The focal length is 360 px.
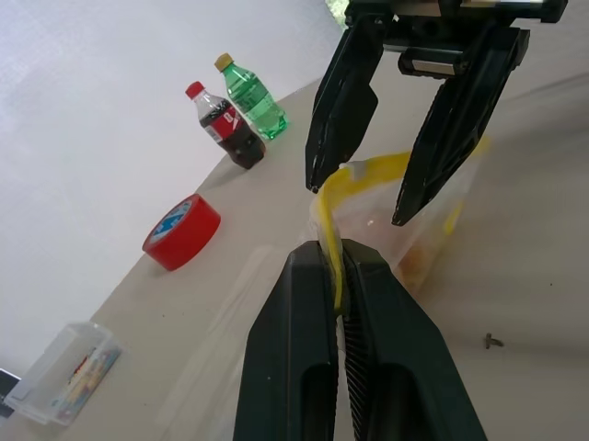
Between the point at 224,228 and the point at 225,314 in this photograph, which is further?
the point at 224,228

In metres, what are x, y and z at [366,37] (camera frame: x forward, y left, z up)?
(0.162, -0.032, 0.084)

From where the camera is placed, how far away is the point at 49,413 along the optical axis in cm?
36.4

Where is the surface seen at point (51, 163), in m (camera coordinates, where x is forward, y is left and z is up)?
(0.722, 0.490, 0.119)

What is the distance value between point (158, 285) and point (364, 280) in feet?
1.584

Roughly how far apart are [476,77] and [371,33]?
54mm

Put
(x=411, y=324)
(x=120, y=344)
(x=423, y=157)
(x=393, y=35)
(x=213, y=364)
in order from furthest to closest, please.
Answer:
1. (x=120, y=344)
2. (x=213, y=364)
3. (x=393, y=35)
4. (x=423, y=157)
5. (x=411, y=324)

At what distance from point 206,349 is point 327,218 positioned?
0.250 metres

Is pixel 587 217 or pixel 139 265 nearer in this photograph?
pixel 587 217

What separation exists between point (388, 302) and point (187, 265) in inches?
17.72

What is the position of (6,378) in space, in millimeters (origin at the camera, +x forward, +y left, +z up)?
(635, 512, -279)

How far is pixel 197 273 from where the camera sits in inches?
17.40

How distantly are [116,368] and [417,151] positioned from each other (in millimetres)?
401

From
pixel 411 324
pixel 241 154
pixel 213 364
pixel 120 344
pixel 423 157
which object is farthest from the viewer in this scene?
pixel 241 154

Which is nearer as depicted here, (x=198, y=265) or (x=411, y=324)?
(x=411, y=324)

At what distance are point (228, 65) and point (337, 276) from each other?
1.913 ft

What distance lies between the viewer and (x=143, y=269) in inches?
23.80

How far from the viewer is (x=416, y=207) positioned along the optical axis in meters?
0.138

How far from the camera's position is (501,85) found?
13.6 cm

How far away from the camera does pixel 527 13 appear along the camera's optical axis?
0.135 m

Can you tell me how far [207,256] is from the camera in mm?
463

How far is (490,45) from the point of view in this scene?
13.3cm

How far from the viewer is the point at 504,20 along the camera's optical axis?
13.9 cm
